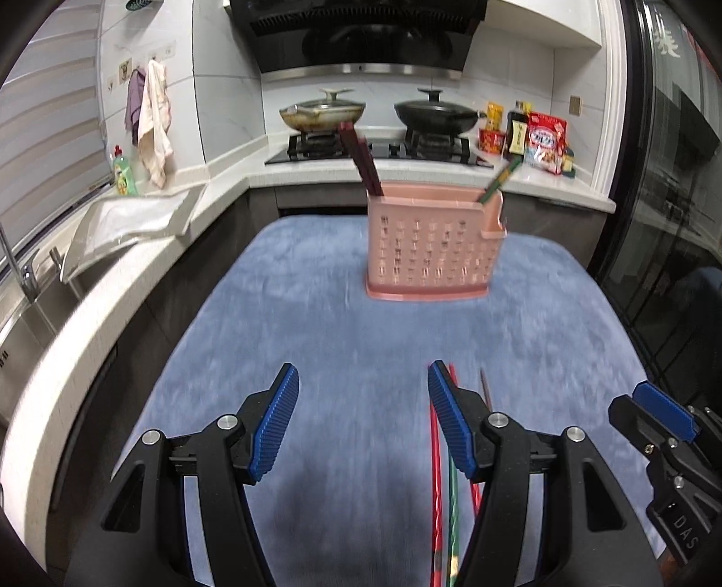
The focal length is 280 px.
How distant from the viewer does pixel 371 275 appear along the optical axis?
374 millimetres

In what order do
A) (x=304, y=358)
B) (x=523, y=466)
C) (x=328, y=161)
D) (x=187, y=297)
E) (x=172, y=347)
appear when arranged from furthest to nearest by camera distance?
(x=328, y=161)
(x=187, y=297)
(x=172, y=347)
(x=304, y=358)
(x=523, y=466)

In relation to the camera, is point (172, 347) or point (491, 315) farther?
point (172, 347)

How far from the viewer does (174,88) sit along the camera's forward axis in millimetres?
527

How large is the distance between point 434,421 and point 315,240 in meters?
0.384

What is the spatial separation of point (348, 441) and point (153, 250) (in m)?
0.459

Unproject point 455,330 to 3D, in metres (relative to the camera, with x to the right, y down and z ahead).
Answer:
(0.122, 0.047, 0.342)

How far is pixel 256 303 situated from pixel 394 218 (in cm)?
22.4

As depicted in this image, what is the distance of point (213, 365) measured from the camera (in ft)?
0.970

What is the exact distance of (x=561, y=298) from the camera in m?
0.387

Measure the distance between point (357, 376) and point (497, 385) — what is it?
0.518 ft

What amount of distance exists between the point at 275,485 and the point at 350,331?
201 mm

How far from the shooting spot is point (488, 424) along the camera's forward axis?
7.2cm

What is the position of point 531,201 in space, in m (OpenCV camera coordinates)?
(0.557, -0.300, 0.757)

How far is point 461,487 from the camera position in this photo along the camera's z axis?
0.637 feet

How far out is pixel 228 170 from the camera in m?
0.810

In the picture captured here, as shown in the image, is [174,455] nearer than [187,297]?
Yes

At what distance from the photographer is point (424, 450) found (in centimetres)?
22.6

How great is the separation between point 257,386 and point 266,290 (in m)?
0.165

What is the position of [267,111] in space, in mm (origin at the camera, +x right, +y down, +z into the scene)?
(-450, -872, 1082)

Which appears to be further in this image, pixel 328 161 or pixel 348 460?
pixel 328 161

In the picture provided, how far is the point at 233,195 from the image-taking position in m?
0.664

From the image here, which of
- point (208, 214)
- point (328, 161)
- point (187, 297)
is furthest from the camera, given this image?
point (328, 161)
